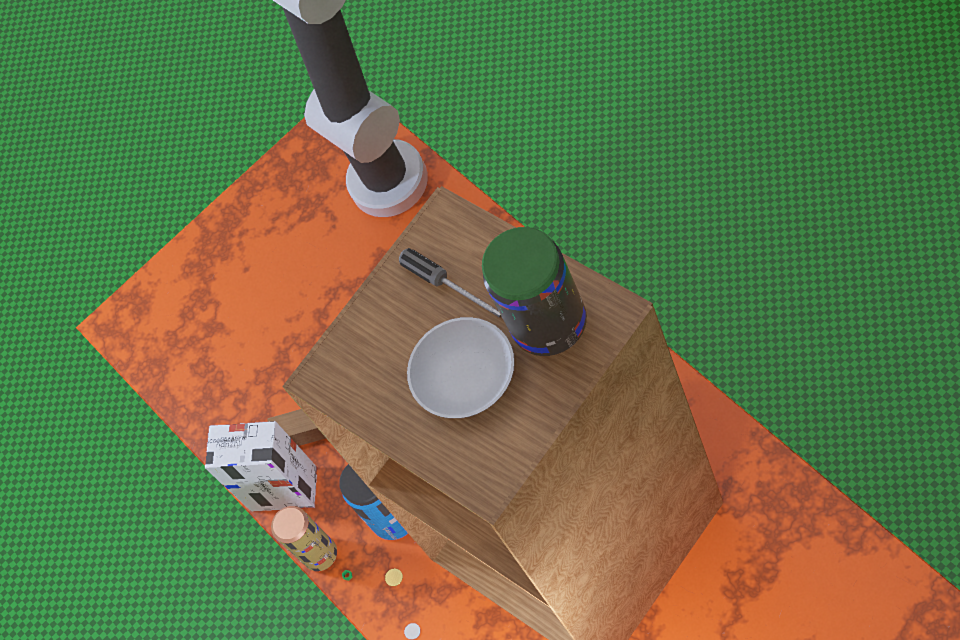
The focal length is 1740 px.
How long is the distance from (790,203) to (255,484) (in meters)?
1.425

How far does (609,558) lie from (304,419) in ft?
2.014

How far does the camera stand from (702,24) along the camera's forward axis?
3.652 meters

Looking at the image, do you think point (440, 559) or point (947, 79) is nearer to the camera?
point (440, 559)

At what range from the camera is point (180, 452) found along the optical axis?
3511 mm

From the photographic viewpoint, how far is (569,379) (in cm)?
182.3

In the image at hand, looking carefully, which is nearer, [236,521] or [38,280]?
[236,521]

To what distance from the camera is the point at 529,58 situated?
3.723 m

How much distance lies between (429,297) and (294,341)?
0.773 metres

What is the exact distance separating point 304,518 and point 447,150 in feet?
4.796

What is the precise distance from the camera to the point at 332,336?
75.47 inches

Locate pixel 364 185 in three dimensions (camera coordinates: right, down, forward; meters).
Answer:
(-0.179, -0.208, 2.695)

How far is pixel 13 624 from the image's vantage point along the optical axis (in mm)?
3434

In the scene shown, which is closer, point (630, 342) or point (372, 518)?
point (630, 342)

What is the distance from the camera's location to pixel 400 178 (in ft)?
8.777

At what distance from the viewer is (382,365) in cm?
188.6

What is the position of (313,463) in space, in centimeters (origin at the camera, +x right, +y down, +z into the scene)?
(-24.1, 20.8, 252.5)
